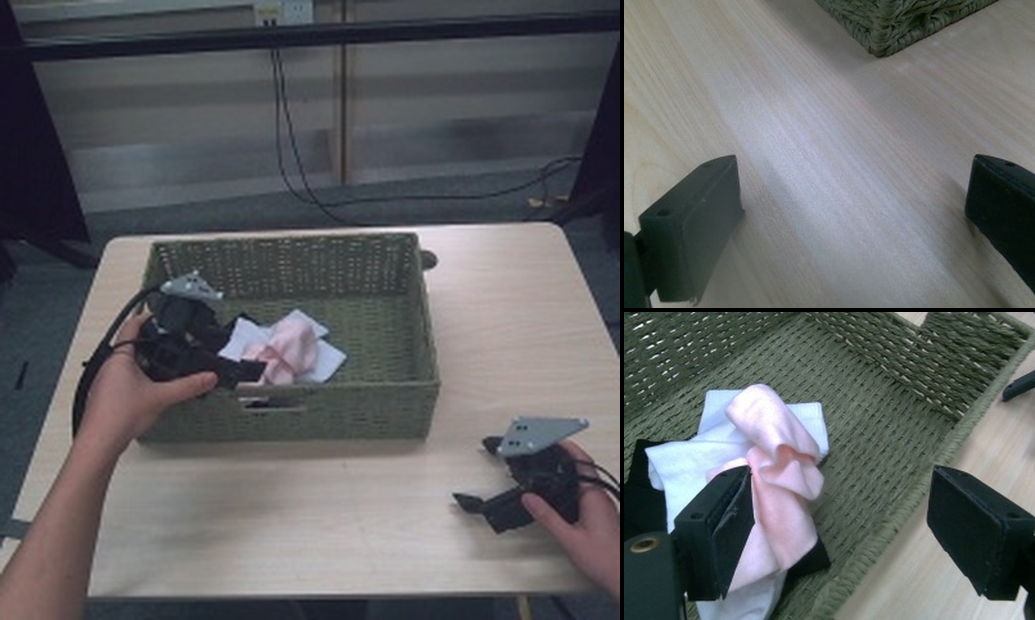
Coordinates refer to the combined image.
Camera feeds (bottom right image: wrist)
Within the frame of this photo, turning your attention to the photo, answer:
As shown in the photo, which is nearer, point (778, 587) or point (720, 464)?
point (778, 587)

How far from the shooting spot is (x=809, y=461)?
0.205 m

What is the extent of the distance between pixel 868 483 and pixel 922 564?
84 millimetres

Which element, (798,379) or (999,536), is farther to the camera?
(798,379)

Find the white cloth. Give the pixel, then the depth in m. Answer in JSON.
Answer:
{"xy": [686, 466], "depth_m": 0.212}

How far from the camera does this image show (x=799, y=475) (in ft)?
0.607

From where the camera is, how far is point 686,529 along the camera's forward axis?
65 mm

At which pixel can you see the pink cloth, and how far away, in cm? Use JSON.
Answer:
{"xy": [780, 471], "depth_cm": 18.3}

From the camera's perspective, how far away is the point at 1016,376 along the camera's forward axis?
37.1 cm

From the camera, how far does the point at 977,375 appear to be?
261mm

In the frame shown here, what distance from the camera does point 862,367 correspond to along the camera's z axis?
33.4 cm

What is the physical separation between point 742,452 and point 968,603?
0.738ft

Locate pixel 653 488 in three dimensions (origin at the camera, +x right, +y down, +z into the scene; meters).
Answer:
(-0.144, 0.018, 0.219)

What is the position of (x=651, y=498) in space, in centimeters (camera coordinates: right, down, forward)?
(-13.7, 2.5, 20.5)

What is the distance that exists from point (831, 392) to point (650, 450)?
187 mm

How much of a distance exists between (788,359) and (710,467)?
6.81 inches

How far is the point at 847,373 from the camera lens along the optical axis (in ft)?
1.066

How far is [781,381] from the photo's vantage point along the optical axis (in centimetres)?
30.6

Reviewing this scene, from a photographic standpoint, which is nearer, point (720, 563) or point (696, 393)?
point (720, 563)
